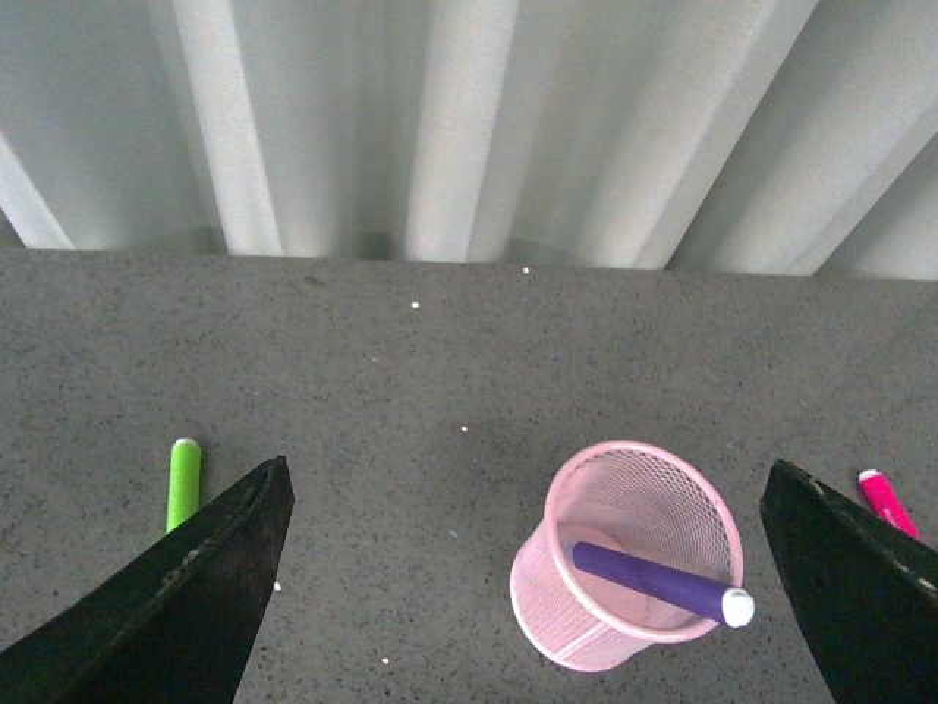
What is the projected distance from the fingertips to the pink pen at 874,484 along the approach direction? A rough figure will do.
About 23 centimetres.

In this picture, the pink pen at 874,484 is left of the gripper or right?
The answer is right.

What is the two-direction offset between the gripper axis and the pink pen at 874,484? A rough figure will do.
Go 28 centimetres to the right and 21 centimetres down.

